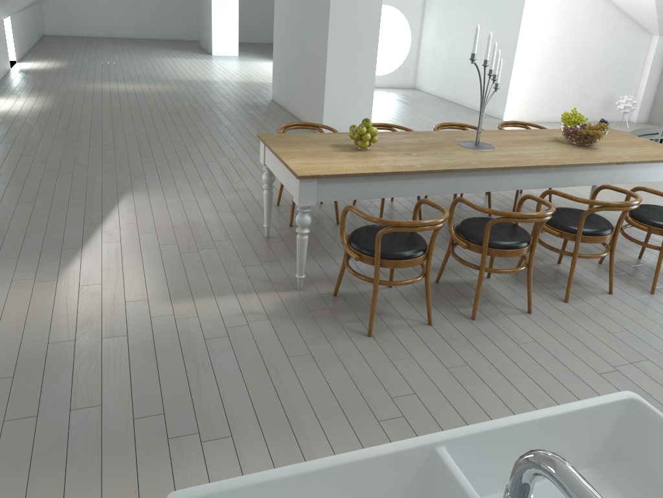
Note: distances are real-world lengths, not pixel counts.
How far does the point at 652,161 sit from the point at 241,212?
3.25 m

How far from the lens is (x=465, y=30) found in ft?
34.2

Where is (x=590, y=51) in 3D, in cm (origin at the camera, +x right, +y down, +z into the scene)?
(427, -297, 948)

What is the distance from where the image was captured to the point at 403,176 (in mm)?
3625

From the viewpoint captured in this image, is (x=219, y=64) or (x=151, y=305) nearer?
(x=151, y=305)

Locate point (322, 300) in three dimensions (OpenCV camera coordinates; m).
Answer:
(-0.06, 0.43, 3.61)

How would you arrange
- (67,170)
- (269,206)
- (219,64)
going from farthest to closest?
(219,64), (67,170), (269,206)

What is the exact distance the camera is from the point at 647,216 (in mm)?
4031

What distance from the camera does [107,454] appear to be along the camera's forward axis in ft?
7.67

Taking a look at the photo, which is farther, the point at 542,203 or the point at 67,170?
the point at 67,170

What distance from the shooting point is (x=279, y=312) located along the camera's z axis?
136 inches

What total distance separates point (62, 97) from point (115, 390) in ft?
24.6

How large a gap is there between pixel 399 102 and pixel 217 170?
5.49 metres

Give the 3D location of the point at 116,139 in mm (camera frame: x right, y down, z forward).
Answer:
(-2564, -1105, 6855)

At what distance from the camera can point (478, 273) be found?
4.13 m

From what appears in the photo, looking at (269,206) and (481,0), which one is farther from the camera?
(481,0)

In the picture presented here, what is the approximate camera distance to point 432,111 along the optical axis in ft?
32.7

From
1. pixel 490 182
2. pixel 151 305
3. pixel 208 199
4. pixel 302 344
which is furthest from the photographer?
pixel 208 199

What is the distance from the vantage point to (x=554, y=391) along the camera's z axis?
2.91 meters

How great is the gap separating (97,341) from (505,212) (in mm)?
2331

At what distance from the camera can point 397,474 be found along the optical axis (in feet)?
3.54

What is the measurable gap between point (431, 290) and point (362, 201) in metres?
1.71

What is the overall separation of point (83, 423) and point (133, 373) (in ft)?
1.23
